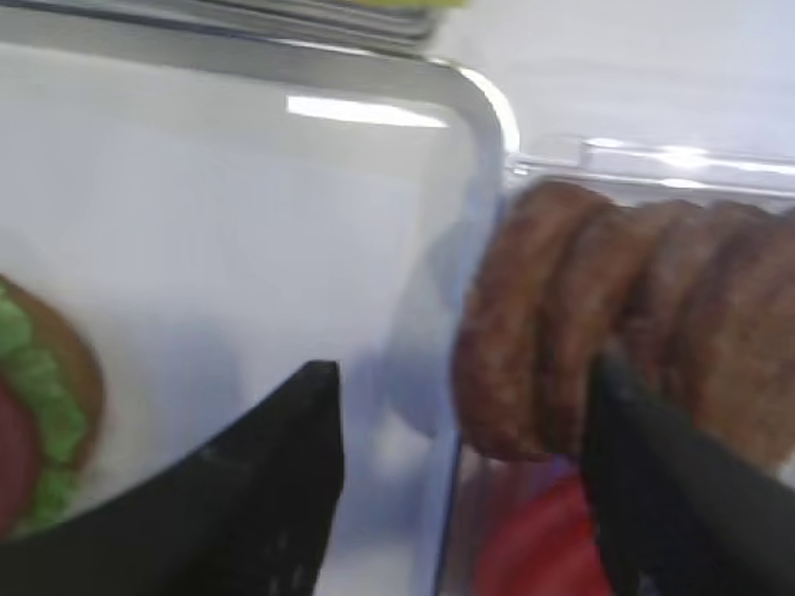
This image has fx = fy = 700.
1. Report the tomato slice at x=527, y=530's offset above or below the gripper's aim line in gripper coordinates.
Down 8.6 centimeters
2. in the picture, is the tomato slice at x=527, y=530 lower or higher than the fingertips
Lower
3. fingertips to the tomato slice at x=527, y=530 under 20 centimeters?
Yes
